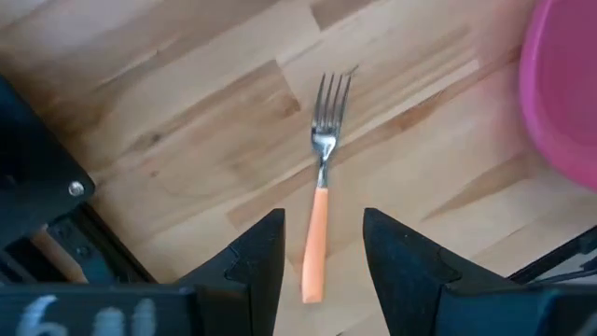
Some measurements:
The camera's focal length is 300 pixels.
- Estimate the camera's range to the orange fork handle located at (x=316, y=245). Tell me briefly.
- 0.270m or so.
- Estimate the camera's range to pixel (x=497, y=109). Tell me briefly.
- 0.271m or so.
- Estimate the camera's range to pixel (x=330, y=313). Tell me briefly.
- 0.304m or so.
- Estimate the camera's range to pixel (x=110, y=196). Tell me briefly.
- 0.234m or so.
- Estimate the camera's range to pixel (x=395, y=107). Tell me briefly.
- 0.253m or so.
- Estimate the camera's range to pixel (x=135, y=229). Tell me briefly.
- 0.244m or so.
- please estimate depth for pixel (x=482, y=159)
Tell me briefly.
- It's roughly 0.283m from the lens.
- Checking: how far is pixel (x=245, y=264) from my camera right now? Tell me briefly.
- The camera is 0.065m from pixel (x=245, y=264).
